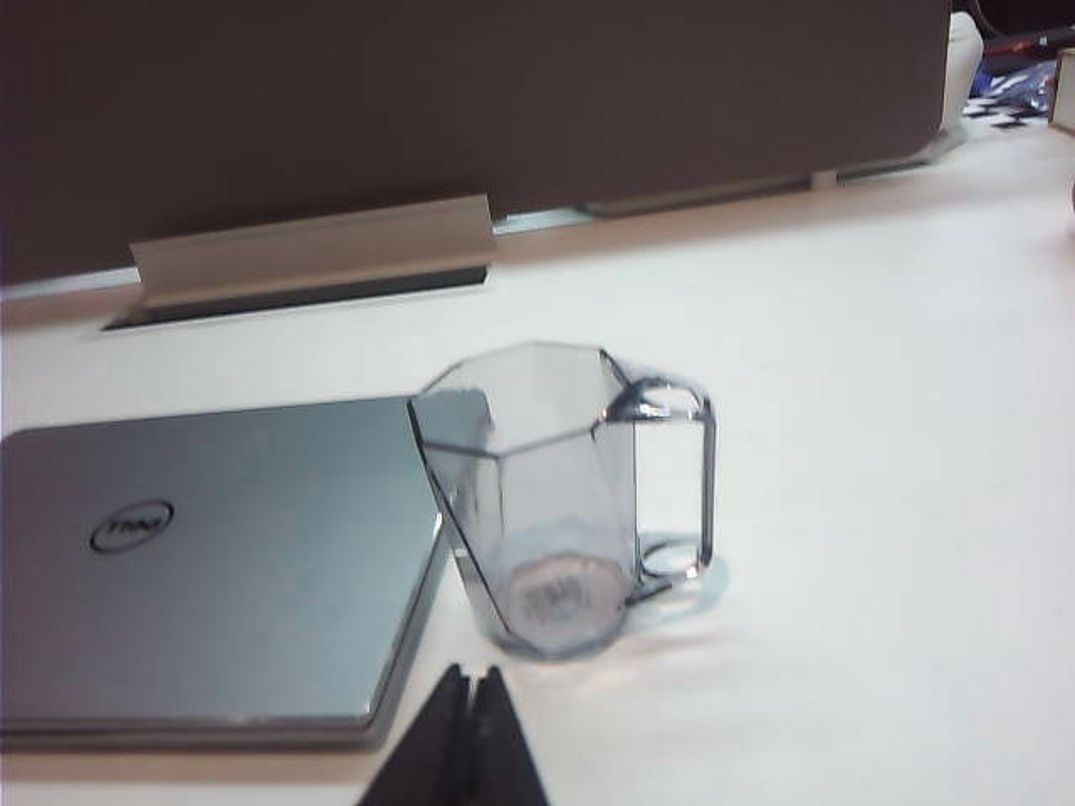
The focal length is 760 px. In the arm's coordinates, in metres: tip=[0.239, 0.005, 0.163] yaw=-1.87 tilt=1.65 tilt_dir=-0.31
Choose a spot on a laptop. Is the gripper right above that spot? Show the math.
Laptop: at (220, 565)
Going straight down, the gripper lands: below the picture
Gap right in the picture: about -0.162 m
Gap up in the picture: about 0.204 m
Picture right, in the arm's axes = (cos(yaw), sin(yaw)) = (cos(-1.87), sin(-1.87)) = (-0.295, -0.956)
Picture up, in the arm's axes = (-sin(yaw), cos(yaw)) = (0.956, -0.295)
Move = gap right * picture right + gap up * picture up = -0.162 * (-0.295, -0.956) + 0.204 * (0.956, -0.295) = (0.243, 0.095) m
New position = tip + move = (0.239, 0.005) + (0.243, 0.095) = (0.482, 0.100) m
Length of the move = sqrt(0.243^2 + 0.095^2) = 0.261 m
Lined up (within 0.02 m)? 0.261 >= 0.02, so no
